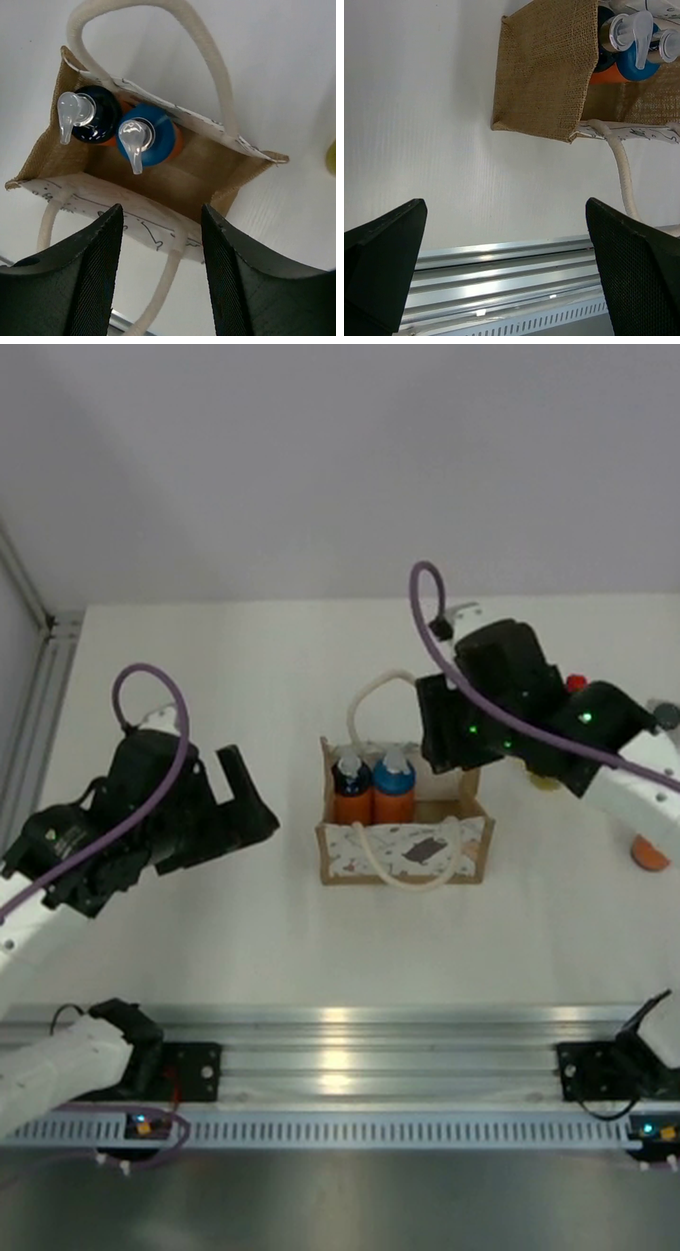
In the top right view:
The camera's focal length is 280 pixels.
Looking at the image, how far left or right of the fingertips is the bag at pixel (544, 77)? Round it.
right: 4 cm
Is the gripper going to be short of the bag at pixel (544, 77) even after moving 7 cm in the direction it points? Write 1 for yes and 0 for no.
1
